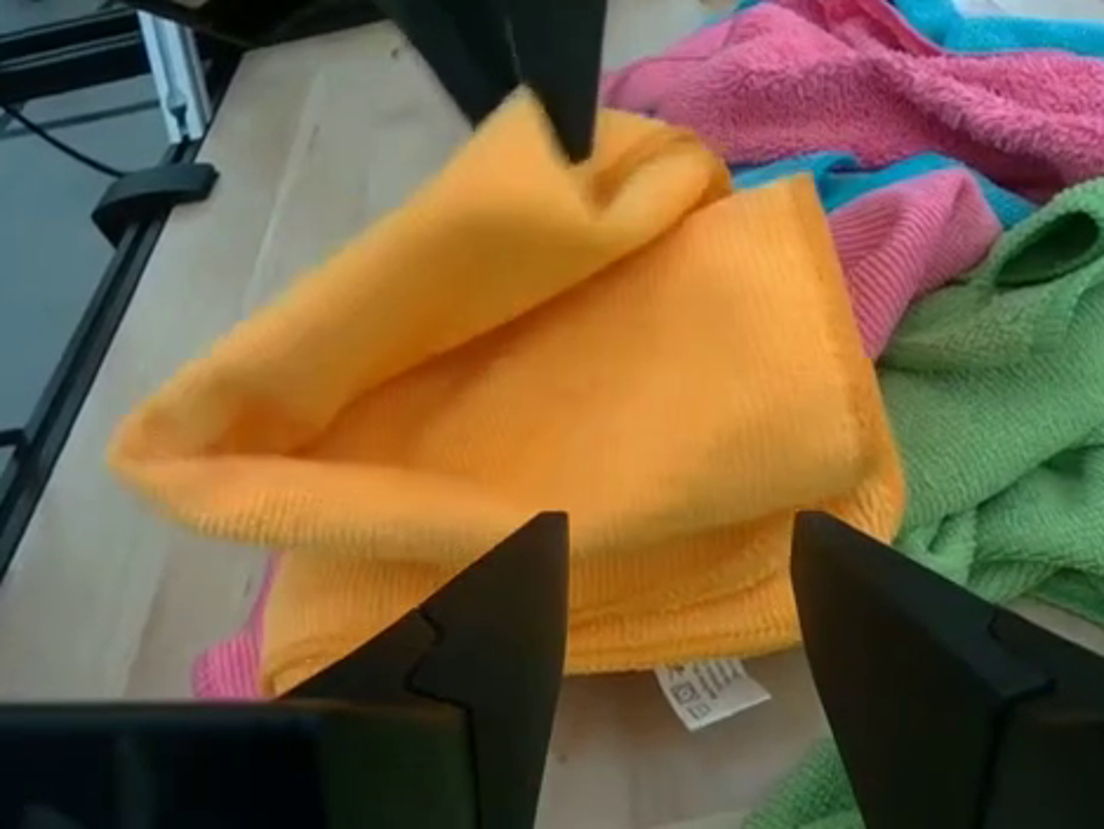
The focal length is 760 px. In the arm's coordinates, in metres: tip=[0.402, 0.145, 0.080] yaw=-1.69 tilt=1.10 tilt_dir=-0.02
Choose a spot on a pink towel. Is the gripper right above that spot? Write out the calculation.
Pink towel: at (810, 76)
Where the gripper would land: (735, 755)
Gap right in the image ≈ 0.050 m
Gap up in the image ≈ 0.208 m
Image right, in the arm's axes = (cos(yaw), sin(yaw)) = (cos(-1.69), sin(-1.69)) = (-0.119, -0.993)
Image up, in the arm's axes = (-sin(yaw), cos(yaw)) = (0.993, -0.119)
Move = gap right × image right + gap up × image up = 0.050 × (-0.119, -0.993) + 0.208 × (0.993, -0.119) = (0.201, -0.074) m
Target = tip + move = (0.402, 0.145) + (0.201, -0.074) = (0.603, 0.071) m
Length of the move = √(0.201² + (-0.074)²) = 0.214 m
Lined up (within 0.02 m)? 0.214 ≥ 0.02, so no
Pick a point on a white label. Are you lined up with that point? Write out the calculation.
White label: at (712, 688)
Where the gripper would land: (735, 755)
Gap right in the image ≈ -0.005 m
Gap up in the image ≈ 0.015 m
Image right, in the arm's axes = (cos(yaw), sin(yaw)) = (cos(-1.69), sin(-1.69)) = (-0.119, -0.993)
Image up, in the arm's axes = (-sin(yaw), cos(yaw)) = (0.993, -0.119)
Move = gap right × image right + gap up × image up = -0.005 × (-0.119, -0.993) + 0.015 × (0.993, -0.119) = (0.015, 0.003) m
Target = tip + move = (0.402, 0.145) + (0.015, 0.003) = (0.417, 0.148) m
Length of the move = √(0.015² + 0.003²) = 0.015 m
Lined up (within 0.02 m)? 0.015 < 0.02, so yes
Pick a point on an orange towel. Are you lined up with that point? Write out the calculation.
Orange towel: at (570, 345)
Where the gripper would land: (735, 755)
Gap right in the image ≈ -0.026 m
Gap up in the image ≈ 0.064 m
Image right, in the arm's axes = (cos(yaw), sin(yaw)) = (cos(-1.69), sin(-1.69)) = (-0.119, -0.993)
Image up, in the arm's axes = (-sin(yaw), cos(yaw)) = (0.993, -0.119)
Move = gap right × image right + gap up × image up = -0.026 × (-0.119, -0.993) + 0.064 × (0.993, -0.119) = (0.067, 0.018) m
Target = tip + move = (0.402, 0.145) + (0.067, 0.018) = (0.469, 0.163) m
Length of the move = √(0.067² + 0.018²) = 0.069 m
Lined up (within 0.02 m)? 0.069 ≥ 0.02, so no
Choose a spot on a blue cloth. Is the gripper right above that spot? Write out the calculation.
Blue cloth: at (843, 180)
Where the gripper would land: (735, 755)
Gap right in the image ≈ 0.052 m
Gap up in the image ≈ 0.157 m
Image right, in the arm's axes = (cos(yaw), sin(yaw)) = (cos(-1.69), sin(-1.69)) = (-0.119, -0.993)
Image up, in the arm's axes = (-sin(yaw), cos(yaw)) = (0.993, -0.119)
Move = gap right × image right + gap up × image up = 0.052 × (-0.119, -0.993) + 0.157 × (0.993, -0.119) = (0.150, -0.070) m
Target = tip + move = (0.402, 0.145) + (0.150, -0.070) = (0.552, 0.075) m
Length of the move = √(0.150² + (-0.070)²) = 0.166 m
Lined up (within 0.02 m)? 0.166 ≥ 0.02, so no
